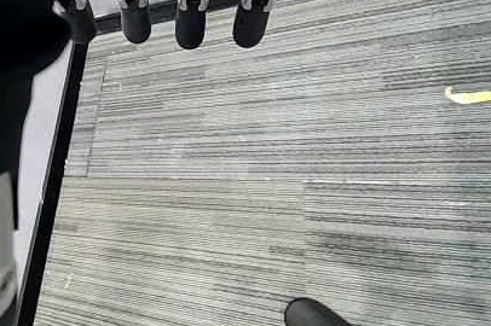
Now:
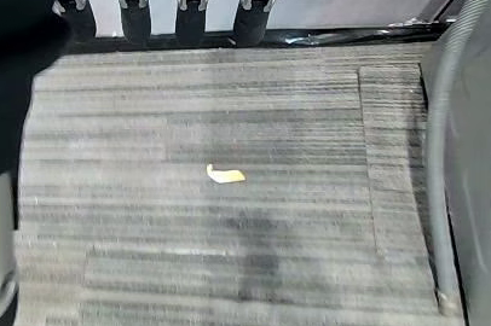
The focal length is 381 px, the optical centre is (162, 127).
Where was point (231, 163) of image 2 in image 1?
[477, 83]
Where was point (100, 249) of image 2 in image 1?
[319, 182]
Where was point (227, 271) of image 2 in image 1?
[489, 201]
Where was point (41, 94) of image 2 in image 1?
[235, 42]
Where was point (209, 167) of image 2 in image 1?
[448, 89]
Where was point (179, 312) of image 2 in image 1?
[428, 245]
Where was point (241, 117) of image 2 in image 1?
[483, 30]
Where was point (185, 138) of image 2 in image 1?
[408, 62]
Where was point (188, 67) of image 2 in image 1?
out of view
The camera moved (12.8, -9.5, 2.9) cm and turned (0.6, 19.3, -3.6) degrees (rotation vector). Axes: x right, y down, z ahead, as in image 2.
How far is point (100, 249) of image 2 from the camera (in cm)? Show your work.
Same point in image 1: (319, 182)
Lens distortion: small
Corrected for the turn = (319, 182) rotated by (-0.6, -19.3, 3.6) degrees = (179, 187)
Parallax in x = 179 - 100 = 79 px
Pixels from centre = 179 - 162 = 17 px
Depth = (focal length * move right - pixels from centre * move ahead) / parallax = (381 * 12.8 - 17 * 2.9) / 79 = (4876.8 - 49.3) / 79 = 4827.5 / 79 = 61.1 cm
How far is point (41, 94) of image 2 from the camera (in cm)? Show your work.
Same point in image 1: (235, 42)
Lens distortion: small
Corrected for the turn = (235, 42) rotated by (-0.6, -19.3, 3.6) degrees = (110, 48)
Parallax in x = 110 - 41 = 69 px
Pixels from centre = 110 - 162 = -52 px
Depth = (focal length * move right - pixels from centre * move ahead) / parallax = (381 * 12.8 - (-52) * 2.9) / 69 = (4876.8 - (-150.8)) / 69 = 5027.6 / 69 = 72.9 cm
